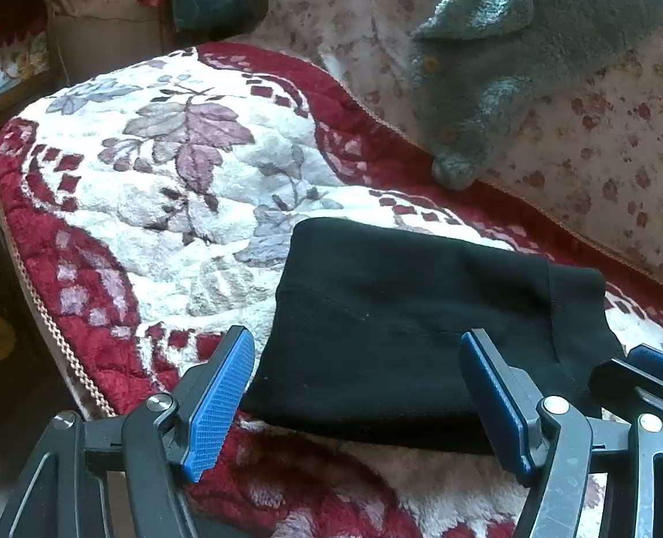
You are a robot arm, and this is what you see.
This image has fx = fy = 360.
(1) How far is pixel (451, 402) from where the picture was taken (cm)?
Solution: 17
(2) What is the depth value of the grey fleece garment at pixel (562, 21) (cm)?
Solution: 34
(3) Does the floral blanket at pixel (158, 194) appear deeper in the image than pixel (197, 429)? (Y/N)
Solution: Y
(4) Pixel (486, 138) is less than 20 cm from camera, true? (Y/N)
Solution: N
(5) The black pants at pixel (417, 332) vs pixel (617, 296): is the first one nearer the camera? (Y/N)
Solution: Y
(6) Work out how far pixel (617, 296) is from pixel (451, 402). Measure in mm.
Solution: 316
